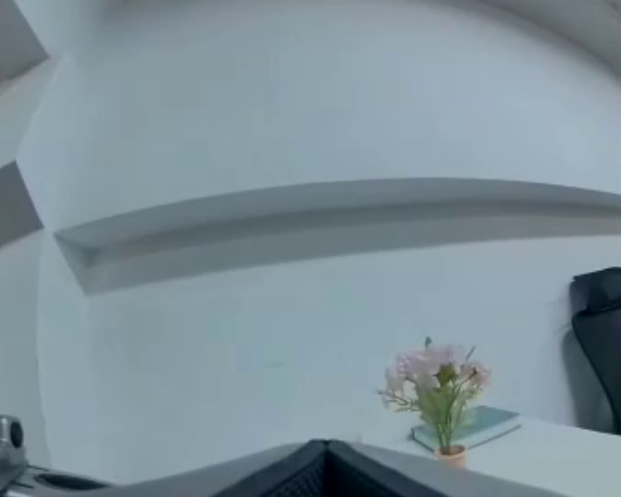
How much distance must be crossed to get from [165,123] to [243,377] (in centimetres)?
76.1

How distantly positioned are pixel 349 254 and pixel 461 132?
55.5 centimetres

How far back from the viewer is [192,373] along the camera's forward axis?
658 mm

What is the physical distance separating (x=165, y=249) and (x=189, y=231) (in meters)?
0.089

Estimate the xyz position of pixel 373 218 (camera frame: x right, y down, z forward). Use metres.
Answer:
(0.194, -0.097, 0.856)

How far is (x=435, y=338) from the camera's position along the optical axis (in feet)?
2.369

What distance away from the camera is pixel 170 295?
73.6cm

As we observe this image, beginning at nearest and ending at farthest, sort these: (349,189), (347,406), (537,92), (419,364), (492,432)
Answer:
(419,364), (492,432), (347,406), (349,189), (537,92)

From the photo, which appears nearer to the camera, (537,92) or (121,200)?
(121,200)

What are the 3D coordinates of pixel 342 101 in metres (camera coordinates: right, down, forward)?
(0.093, -0.456, 0.831)

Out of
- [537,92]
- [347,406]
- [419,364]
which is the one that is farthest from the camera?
[537,92]

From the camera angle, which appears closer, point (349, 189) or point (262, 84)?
point (349, 189)

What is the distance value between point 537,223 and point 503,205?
0.179 meters

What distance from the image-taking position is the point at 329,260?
79.6 cm

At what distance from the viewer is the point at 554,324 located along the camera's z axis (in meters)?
0.761

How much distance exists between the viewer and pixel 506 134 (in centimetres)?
86.4

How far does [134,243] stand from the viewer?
789mm

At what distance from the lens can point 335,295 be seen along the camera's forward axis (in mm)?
758

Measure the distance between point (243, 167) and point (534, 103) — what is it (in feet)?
4.132

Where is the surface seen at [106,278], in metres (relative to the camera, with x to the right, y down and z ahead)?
(-0.623, 0.067, 0.744)

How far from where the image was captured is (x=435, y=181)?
2.521 ft

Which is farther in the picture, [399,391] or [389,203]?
[389,203]

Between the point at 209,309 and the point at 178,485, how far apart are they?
0.725 m
